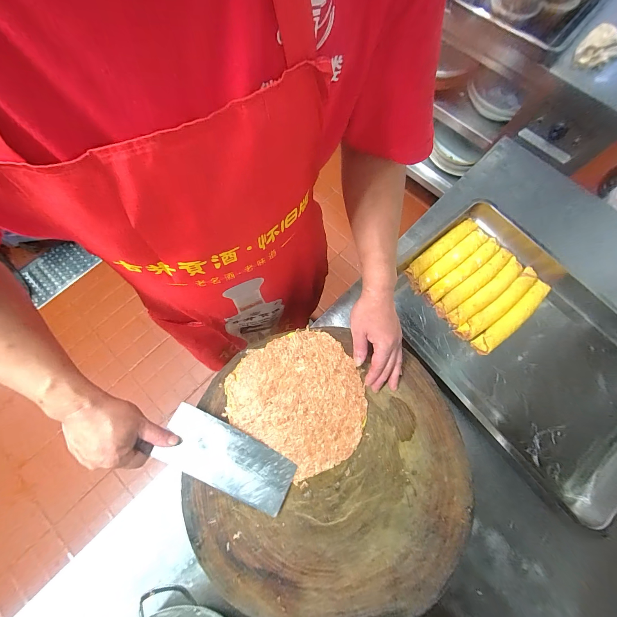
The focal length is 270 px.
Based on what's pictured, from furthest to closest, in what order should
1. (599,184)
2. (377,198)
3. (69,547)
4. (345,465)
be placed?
(599,184) > (69,547) > (345,465) > (377,198)

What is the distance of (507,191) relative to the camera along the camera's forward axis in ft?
2.46

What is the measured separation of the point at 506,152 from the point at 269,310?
79.9 cm

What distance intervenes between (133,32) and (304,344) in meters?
0.40

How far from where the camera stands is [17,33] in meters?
0.13

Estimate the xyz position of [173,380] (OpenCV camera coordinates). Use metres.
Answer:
(-0.651, 0.347, 1.324)

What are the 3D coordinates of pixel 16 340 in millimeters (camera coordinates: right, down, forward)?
(-331, 37, 311)

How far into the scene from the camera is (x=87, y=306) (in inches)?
55.80

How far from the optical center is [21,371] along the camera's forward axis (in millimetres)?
310

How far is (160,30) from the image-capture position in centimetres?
14.9

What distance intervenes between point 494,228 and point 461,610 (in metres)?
0.77

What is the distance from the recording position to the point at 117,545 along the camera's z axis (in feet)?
1.65

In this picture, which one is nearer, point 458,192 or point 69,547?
point 458,192

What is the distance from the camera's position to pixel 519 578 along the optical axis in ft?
1.61

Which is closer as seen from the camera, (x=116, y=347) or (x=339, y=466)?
(x=339, y=466)

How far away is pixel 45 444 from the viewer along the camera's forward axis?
4.214 feet

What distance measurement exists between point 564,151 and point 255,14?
1336mm

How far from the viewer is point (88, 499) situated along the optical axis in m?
1.22

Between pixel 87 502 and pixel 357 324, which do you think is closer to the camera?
pixel 357 324

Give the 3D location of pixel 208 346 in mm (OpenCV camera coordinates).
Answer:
(-238, 90, 653)

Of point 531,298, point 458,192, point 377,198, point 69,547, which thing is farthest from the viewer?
point 69,547

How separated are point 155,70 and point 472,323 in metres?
0.64

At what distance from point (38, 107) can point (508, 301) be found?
744mm
